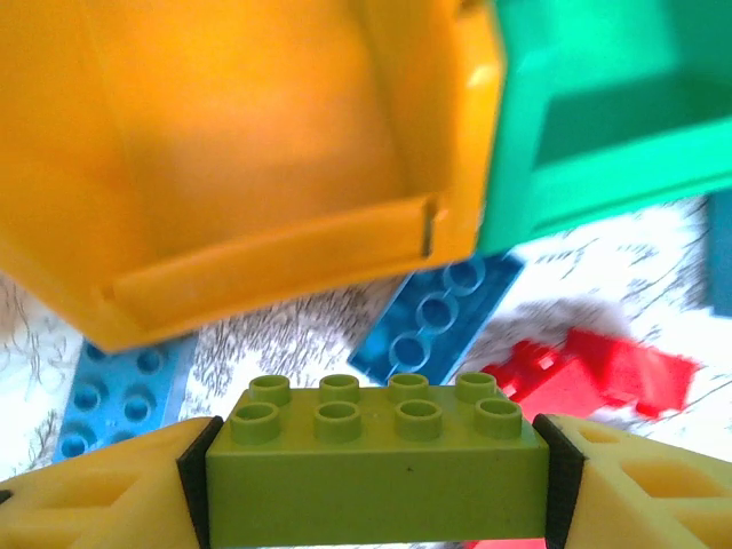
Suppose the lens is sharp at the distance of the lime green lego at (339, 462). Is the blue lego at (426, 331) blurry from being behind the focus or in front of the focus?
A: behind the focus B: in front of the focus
A
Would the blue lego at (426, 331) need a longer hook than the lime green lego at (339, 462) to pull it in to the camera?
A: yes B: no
A
